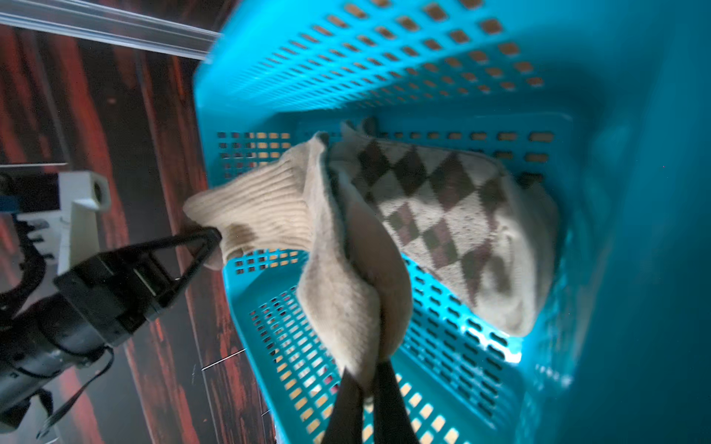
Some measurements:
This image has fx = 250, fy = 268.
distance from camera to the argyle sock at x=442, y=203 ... 5.5in
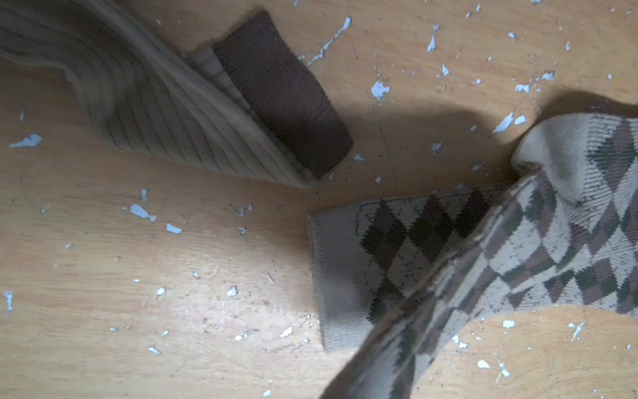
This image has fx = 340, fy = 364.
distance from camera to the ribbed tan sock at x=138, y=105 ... 6.1in
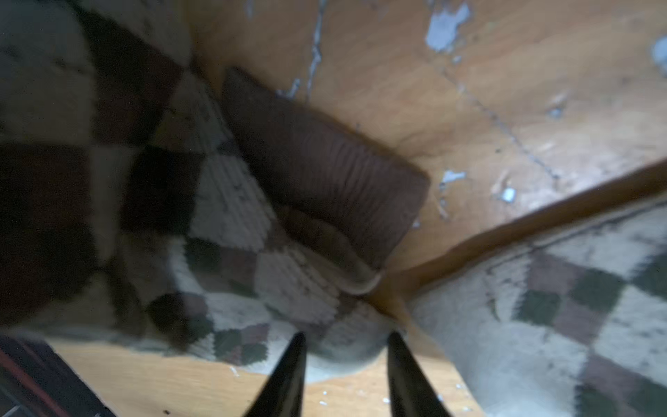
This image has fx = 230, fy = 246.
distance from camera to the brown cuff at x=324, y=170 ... 2.8in
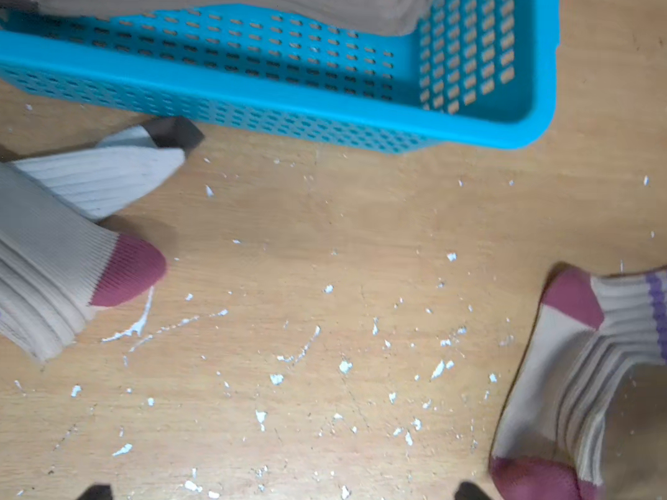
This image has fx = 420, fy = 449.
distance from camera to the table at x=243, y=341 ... 11.0in
